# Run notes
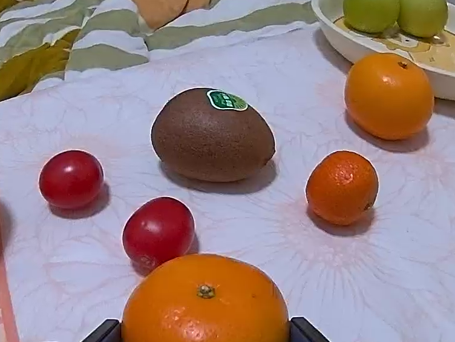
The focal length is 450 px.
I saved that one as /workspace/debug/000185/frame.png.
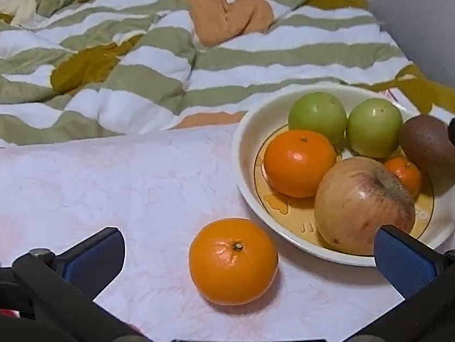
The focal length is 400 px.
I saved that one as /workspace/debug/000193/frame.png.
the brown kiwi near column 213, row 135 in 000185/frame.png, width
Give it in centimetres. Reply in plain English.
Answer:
Just about 6.4 cm.
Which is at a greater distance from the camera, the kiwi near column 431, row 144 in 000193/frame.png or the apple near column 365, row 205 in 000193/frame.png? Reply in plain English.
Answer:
The kiwi, by depth.
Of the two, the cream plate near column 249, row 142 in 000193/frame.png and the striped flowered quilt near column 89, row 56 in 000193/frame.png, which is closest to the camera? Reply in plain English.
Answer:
The cream plate is the nearer one.
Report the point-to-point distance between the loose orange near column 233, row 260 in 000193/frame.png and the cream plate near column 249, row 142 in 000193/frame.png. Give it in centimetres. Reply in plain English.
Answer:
Best guess: 12.9 cm.
